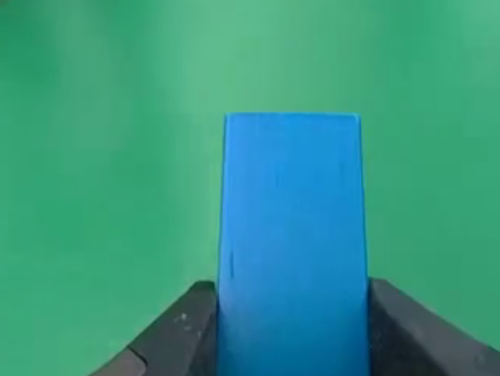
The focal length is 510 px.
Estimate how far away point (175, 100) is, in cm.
25.1
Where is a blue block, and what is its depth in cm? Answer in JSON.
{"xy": [292, 269], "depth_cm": 9.9}
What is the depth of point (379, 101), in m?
0.236
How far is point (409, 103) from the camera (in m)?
0.235
